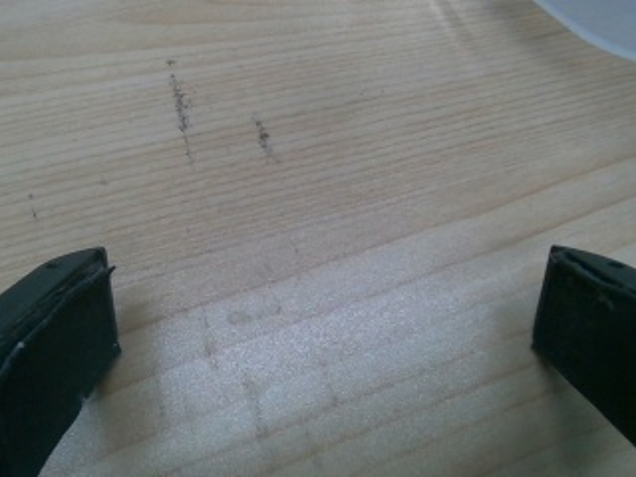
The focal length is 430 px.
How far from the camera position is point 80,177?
115 millimetres

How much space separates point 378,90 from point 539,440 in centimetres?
10.2

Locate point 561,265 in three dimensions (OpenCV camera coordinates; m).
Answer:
(0.045, 0.005, 0.084)

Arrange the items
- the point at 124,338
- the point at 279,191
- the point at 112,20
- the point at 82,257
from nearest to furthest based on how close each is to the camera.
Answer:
the point at 82,257
the point at 124,338
the point at 279,191
the point at 112,20

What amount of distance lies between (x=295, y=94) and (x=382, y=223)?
1.98 inches

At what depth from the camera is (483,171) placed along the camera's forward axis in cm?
12.7

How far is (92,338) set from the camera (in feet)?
0.243

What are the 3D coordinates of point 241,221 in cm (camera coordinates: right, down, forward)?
(-2.0, -0.4, 11.3)

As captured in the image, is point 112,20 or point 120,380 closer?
point 120,380

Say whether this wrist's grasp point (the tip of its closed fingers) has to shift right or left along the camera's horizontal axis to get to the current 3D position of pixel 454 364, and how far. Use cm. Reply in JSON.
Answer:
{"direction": "right", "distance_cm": 3.2}

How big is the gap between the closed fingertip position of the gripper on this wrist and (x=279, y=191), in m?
0.023

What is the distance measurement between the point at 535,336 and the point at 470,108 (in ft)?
0.232

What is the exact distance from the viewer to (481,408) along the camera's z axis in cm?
9.8

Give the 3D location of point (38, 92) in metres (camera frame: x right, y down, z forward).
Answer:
(-0.087, -0.045, 0.126)

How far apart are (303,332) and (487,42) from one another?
4.61 inches

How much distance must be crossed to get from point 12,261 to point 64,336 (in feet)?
0.175

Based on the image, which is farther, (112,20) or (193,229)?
(112,20)

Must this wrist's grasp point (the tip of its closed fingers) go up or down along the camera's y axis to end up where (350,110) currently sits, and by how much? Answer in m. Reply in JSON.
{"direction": "up", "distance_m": 0.047}

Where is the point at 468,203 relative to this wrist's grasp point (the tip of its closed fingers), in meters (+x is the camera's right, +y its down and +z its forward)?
(0.041, -0.017, 0.008)

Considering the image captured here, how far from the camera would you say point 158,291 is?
0.103 m

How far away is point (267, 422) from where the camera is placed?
9.2 centimetres

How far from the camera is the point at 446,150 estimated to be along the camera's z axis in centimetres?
12.9

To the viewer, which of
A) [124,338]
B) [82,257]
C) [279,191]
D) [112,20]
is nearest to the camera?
[82,257]

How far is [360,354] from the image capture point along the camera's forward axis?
0.101 metres

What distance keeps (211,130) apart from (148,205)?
30mm

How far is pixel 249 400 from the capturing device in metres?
0.094

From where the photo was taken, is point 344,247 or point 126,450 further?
point 344,247
